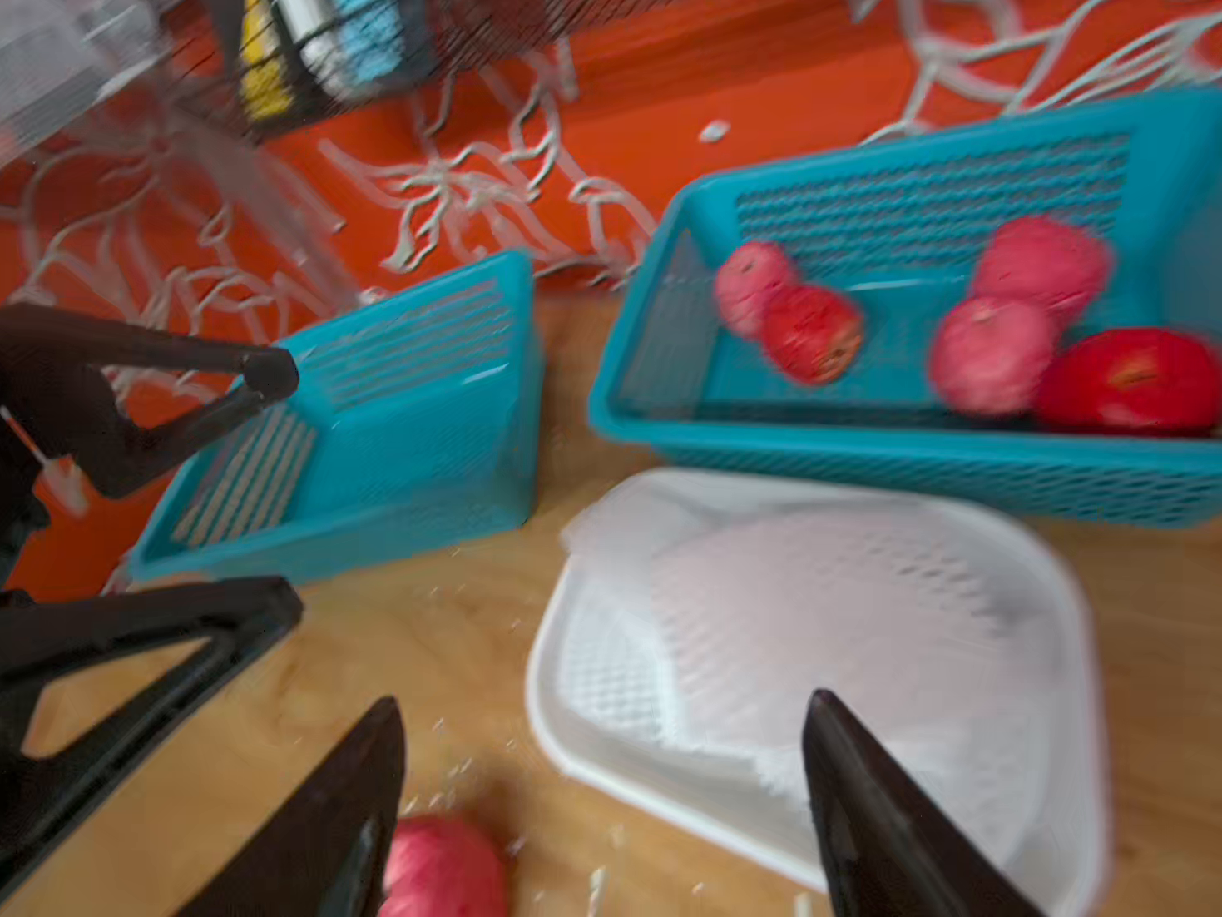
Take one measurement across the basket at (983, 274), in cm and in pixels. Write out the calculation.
Actual size ≈ 24.6 cm
Edge pixels: (957, 130), (1028, 512)
Size in the image = √((1028 − 957)² + (512 − 130)²) = 389 px
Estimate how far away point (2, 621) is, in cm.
11.6
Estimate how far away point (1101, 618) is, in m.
0.279
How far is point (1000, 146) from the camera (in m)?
0.378
